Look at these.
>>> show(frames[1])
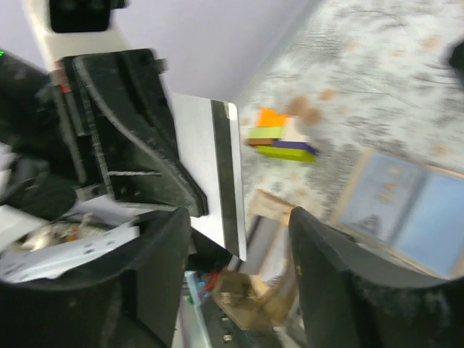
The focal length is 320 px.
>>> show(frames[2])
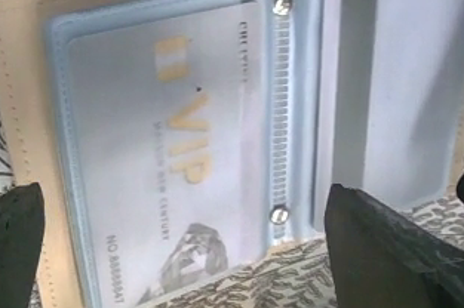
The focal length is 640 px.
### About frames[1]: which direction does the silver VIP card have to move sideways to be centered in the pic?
Left.

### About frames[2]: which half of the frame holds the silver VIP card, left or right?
Left.

